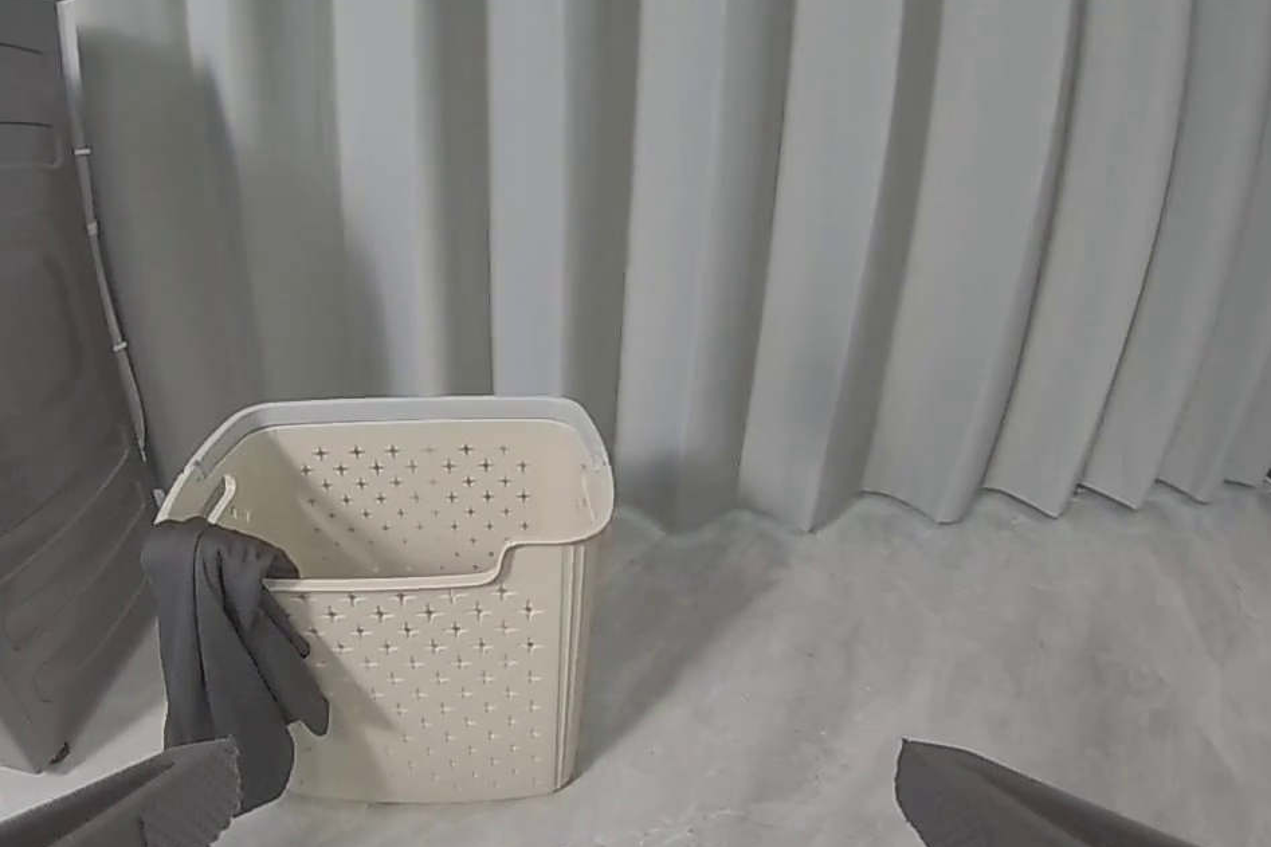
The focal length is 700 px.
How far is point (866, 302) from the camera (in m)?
0.90
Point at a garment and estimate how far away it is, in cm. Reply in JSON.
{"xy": [239, 677], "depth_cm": 48.3}
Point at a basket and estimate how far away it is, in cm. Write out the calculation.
Pixel: (435, 526)
Opposite edges: (384, 402), (393, 802)
Size in pixels = √((393 - 384)² + (802 - 402)²) = 400 px
Actual size ≈ 41.5 cm
Distance = focal length · actual size / size in pixels = 700 · 41.5 / 400 = 72.6 cm
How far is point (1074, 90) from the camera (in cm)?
81.0
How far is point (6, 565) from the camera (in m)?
0.60
